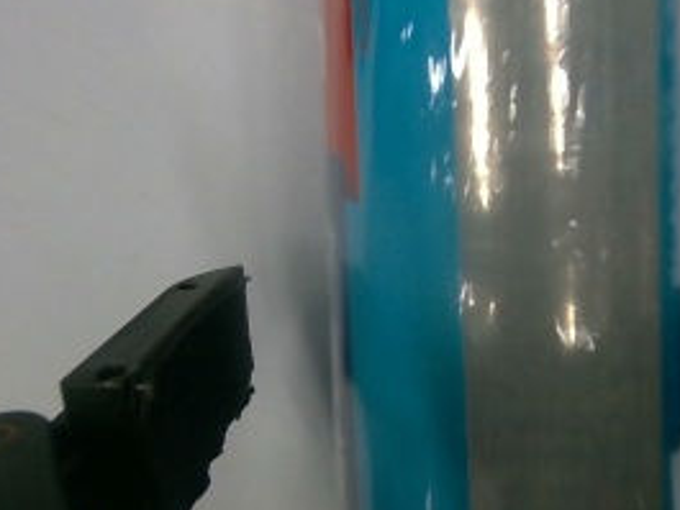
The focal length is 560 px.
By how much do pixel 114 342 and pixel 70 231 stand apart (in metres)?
0.07

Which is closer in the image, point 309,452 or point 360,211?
point 360,211

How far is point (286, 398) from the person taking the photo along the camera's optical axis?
13.1 centimetres

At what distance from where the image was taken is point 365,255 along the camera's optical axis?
7.2cm

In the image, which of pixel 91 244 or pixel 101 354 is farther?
pixel 91 244

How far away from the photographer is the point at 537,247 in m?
0.07

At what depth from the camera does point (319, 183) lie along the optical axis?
129mm

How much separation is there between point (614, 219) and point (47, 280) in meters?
0.12

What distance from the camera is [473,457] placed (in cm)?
6.2

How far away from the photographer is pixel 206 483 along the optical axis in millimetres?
81

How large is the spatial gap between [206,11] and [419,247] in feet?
0.29

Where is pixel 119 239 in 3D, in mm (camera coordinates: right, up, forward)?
(-48, 3, 131)

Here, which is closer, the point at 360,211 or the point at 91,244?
the point at 360,211

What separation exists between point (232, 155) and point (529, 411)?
0.09 metres

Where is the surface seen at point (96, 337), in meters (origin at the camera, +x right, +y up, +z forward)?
(-0.054, -0.018, 0.131)

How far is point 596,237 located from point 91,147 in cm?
10.8

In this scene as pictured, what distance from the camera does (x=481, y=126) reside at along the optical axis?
62mm

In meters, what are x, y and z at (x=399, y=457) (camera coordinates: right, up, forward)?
(0.007, -0.024, 0.066)

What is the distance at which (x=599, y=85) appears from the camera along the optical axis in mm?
69

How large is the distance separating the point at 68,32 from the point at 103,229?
0.04 meters

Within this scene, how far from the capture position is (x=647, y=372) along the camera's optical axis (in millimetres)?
61
